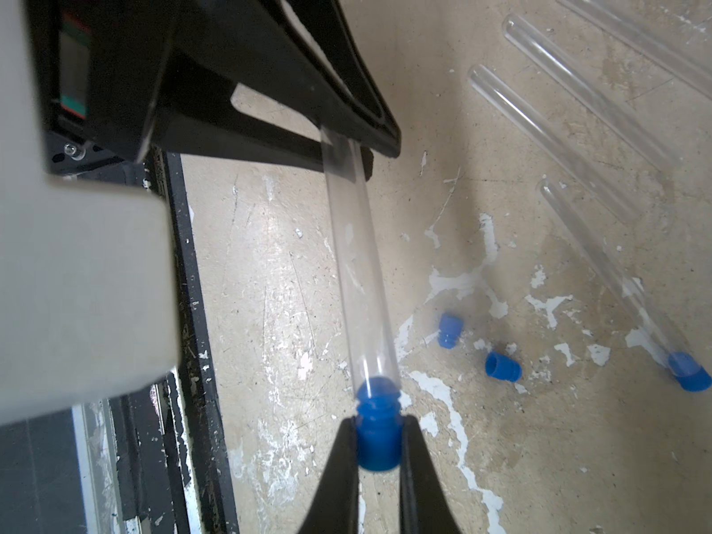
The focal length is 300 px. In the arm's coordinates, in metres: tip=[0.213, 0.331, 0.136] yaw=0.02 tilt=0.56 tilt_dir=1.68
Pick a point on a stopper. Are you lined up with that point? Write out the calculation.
Stopper: at (379, 446)
Where the gripper would land: (375, 436)
Gap right in the image ≈ 0.002 m
Gap up in the image ≈ 0.003 m
Image right, in the arm's axes = (cos(yaw), sin(yaw)) = (cos(0.02), sin(0.02)) = (1.000, 0.020)
Image up, in the arm's axes = (-sin(yaw), cos(yaw)) = (-0.020, 1.000)
Move = gap right * image right + gap up * image up = 0.002 * (1.000, 0.020) + 0.003 * (-0.020, 1.000) = (0.002, 0.003) m
New position = tip + move = (0.213, 0.331) + (0.002, 0.003) = (0.215, 0.334) m
Distance to move = sqrt(0.002^2 + 0.003^2) = 0.004 m
Lined up (within 0.02 m)? 0.004 < 0.02, so yes
